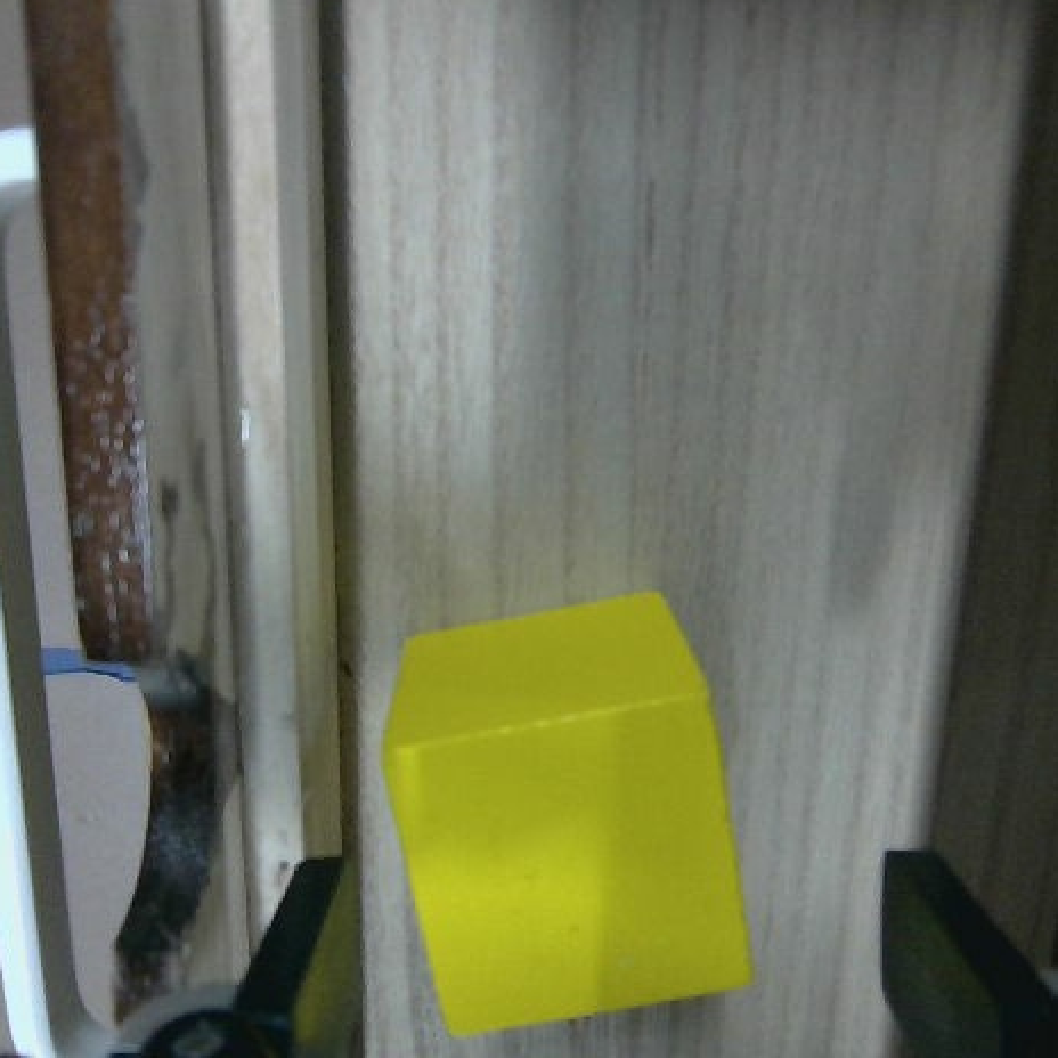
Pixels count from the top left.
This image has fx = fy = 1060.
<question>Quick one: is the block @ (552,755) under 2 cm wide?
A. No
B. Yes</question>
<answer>A</answer>
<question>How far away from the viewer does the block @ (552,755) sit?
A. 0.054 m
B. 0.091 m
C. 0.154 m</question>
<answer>C</answer>
